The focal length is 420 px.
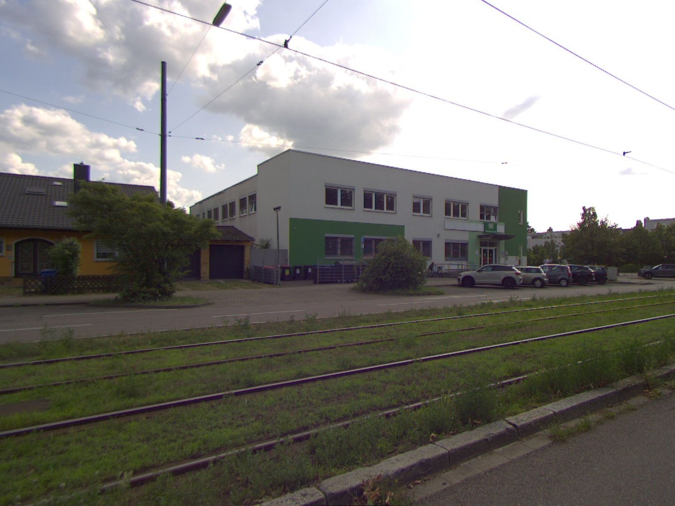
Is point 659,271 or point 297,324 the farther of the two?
point 659,271

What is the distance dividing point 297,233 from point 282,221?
1515mm

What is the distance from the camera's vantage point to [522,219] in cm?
4583

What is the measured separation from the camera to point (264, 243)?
33910mm

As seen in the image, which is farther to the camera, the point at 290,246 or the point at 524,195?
the point at 524,195

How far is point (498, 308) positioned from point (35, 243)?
87.4ft

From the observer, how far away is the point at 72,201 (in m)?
16.3

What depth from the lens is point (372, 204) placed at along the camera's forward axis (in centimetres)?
3487

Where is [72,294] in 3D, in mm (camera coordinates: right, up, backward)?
(-11139, -1696, -18278)

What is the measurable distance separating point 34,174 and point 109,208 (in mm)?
21006

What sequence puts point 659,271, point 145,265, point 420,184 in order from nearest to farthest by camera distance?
point 145,265 → point 420,184 → point 659,271

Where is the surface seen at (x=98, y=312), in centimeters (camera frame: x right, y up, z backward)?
(-705, -170, -1280)

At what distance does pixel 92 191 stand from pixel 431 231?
28.4 m

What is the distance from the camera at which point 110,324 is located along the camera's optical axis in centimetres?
1032

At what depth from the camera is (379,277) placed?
21958 mm

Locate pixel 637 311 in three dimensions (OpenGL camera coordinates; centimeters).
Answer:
(863, -162, -1140)

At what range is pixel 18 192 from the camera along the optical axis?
2837 centimetres

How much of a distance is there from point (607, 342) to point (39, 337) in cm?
1073

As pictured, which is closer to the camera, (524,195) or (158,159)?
(158,159)

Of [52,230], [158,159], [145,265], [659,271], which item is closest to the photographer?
[145,265]

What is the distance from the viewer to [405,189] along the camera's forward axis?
3661cm

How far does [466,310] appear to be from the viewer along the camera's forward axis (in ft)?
38.3

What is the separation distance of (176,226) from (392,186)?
22679 millimetres
